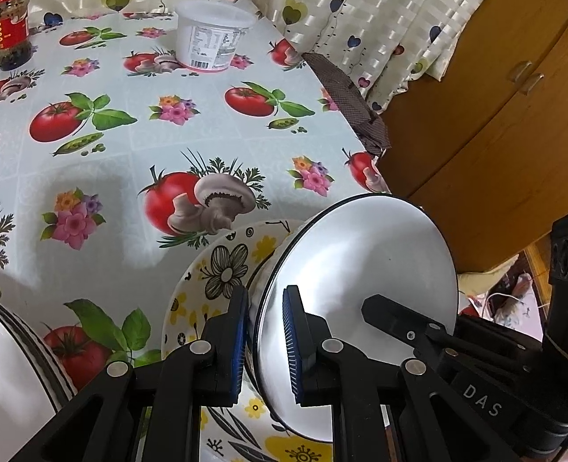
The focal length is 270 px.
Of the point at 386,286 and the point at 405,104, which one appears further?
the point at 405,104

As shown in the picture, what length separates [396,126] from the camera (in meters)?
0.926

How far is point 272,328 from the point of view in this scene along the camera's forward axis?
12.4 centimetres

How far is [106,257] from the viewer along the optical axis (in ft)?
0.571

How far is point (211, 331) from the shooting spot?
0.087 meters

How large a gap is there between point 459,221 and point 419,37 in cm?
63.5

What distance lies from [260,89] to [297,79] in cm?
7.5

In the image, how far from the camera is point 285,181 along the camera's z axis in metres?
0.283

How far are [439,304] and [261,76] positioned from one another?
393 mm

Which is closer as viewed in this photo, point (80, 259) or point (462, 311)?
point (80, 259)

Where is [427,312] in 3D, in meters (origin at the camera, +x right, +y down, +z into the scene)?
(0.088, 0.050, 0.145)

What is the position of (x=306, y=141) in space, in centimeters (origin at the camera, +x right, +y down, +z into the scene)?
(3.0, -11.4, 33.4)

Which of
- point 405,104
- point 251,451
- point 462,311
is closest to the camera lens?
point 251,451

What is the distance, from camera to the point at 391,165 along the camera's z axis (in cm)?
100.6

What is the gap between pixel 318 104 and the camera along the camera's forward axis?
1.248 feet

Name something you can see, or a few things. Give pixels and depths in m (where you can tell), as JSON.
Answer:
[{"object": "red-lidded jar", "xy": [11, 31]}, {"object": "floral plate", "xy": [220, 277], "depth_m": 0.176}, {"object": "fruit-print tablecloth", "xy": [97, 175], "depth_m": 0.198}, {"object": "white plastic tub", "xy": [212, 38], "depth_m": 0.282}, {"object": "wooden cabinet", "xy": [508, 104]}, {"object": "white bowl", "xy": [358, 282], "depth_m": 0.157}]

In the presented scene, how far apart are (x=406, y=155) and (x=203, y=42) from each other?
0.870 m

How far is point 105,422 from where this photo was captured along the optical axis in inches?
1.61
